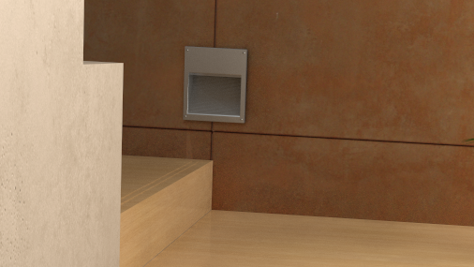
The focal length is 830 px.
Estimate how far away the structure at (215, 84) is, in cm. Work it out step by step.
Edges: (214, 47), (214, 121)
True size: about 26.5 cm
Size in the image = 121 - 47 = 74 px
Depth = focal length * true size / size in the image = 830 * 26.5 / 74 = 297.2 cm
